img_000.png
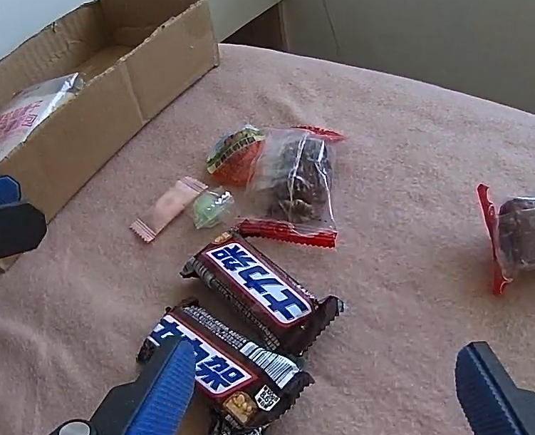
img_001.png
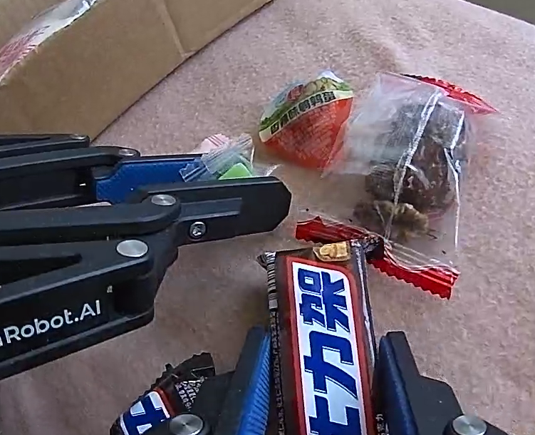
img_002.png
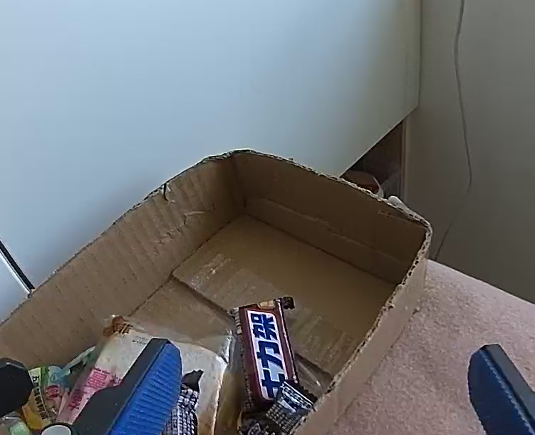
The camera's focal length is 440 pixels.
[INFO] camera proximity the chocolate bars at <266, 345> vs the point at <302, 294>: chocolate bars at <266, 345>
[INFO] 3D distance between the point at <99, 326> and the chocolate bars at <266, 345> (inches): 4.7
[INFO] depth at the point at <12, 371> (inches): 4.7
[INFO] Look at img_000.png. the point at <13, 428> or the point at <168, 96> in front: point at <13, 428>
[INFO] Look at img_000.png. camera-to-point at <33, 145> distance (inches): 9.2
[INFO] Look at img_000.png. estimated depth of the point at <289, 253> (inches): 8.8
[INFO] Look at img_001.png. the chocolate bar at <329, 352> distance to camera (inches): 4.0
